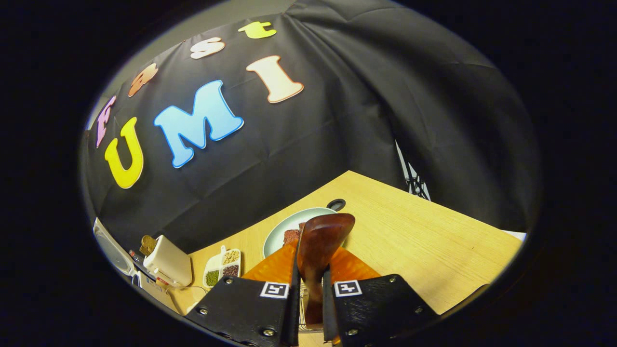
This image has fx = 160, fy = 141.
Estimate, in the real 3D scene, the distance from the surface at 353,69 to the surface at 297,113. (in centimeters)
36.9 centimeters
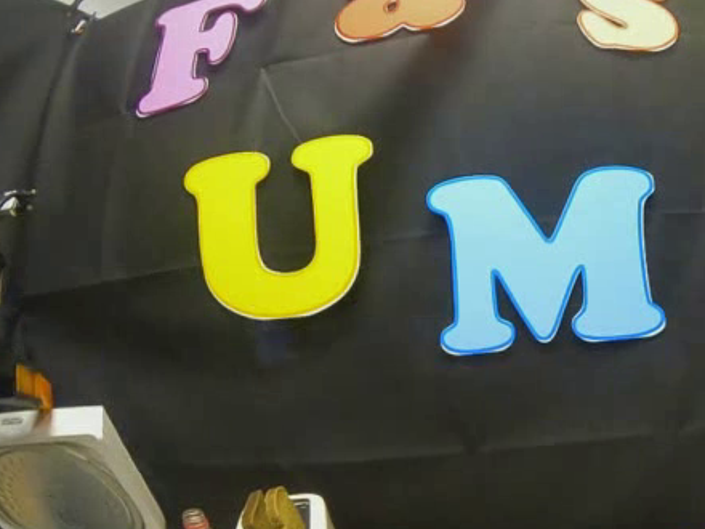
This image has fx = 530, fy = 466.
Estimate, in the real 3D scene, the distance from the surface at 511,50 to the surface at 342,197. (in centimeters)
38.9 centimeters
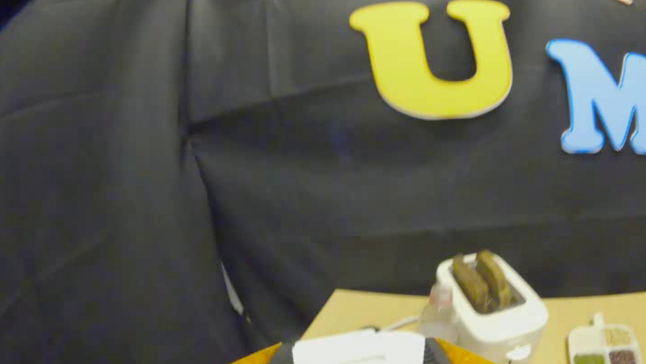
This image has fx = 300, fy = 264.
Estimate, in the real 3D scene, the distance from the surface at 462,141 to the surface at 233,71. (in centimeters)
60.1 centimeters
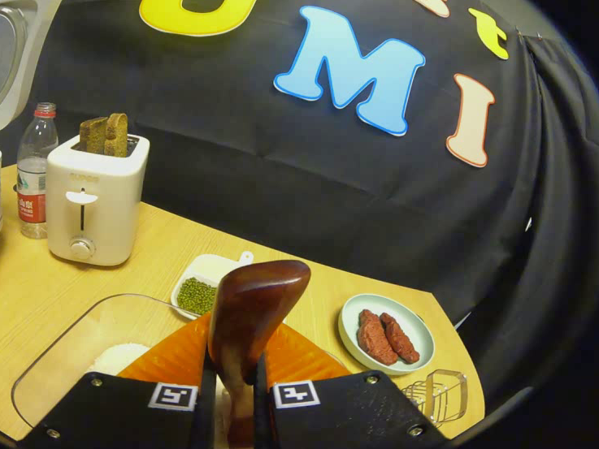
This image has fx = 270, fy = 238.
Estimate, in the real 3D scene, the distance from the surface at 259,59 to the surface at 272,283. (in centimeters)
55.9 centimeters
